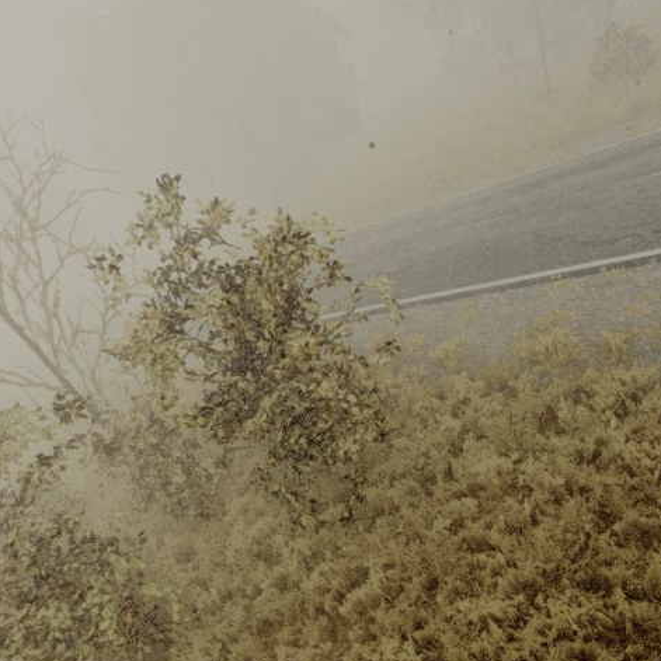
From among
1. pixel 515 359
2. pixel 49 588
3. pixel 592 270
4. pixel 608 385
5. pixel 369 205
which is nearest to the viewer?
pixel 49 588

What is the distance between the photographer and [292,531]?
305 inches

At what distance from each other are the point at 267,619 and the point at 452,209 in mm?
14207

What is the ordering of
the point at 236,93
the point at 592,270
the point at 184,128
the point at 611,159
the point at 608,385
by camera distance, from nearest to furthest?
1. the point at 608,385
2. the point at 592,270
3. the point at 611,159
4. the point at 236,93
5. the point at 184,128

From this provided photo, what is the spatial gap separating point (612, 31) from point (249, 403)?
73.1 ft

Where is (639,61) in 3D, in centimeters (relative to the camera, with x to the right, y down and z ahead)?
(1273, -1099, 2052)

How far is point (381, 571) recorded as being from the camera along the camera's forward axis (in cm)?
595

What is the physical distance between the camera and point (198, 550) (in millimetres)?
7917

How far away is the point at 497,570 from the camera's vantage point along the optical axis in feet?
18.4

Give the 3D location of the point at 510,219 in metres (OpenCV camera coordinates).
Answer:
(5.11, -3.08, 13.53)

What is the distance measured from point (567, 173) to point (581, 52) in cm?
1815

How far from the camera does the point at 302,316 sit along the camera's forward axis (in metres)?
5.60

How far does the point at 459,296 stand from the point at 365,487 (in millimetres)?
6109

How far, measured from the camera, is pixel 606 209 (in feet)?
37.8

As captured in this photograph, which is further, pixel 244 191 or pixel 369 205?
pixel 244 191

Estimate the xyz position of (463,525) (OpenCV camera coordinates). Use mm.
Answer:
(1967, 2908, 6462)

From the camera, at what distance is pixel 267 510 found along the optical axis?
27.0ft

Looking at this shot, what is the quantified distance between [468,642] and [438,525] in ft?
5.05

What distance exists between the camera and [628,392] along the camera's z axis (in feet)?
22.8

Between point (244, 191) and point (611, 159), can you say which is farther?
point (244, 191)

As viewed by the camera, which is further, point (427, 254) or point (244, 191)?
point (244, 191)

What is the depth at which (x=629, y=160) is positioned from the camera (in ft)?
43.6
